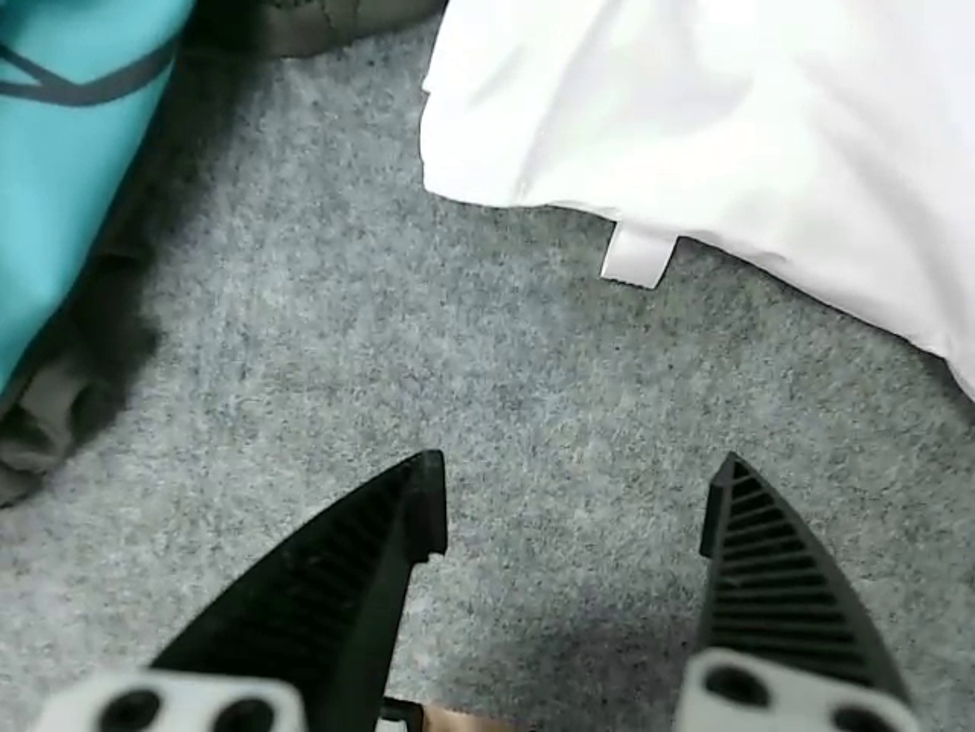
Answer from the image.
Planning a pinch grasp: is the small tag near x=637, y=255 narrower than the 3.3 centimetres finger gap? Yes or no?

yes

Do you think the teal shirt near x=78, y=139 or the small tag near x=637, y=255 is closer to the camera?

the teal shirt

